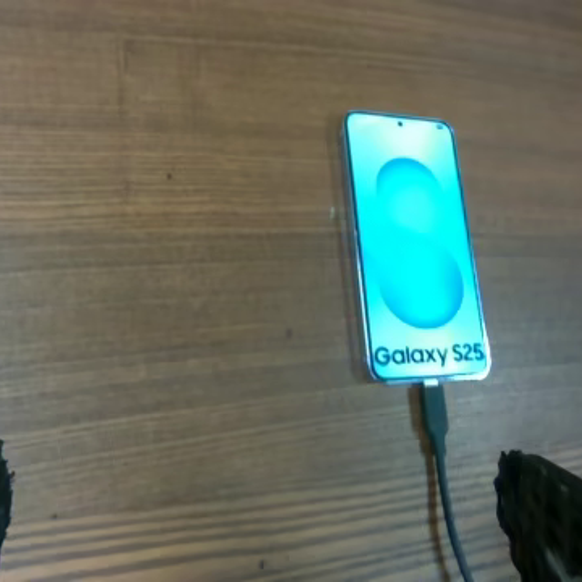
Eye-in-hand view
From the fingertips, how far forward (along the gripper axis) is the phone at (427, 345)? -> 6.2 inches.
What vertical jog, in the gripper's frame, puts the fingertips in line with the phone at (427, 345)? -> Down 2.7 inches.
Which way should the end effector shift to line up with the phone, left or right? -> Right.
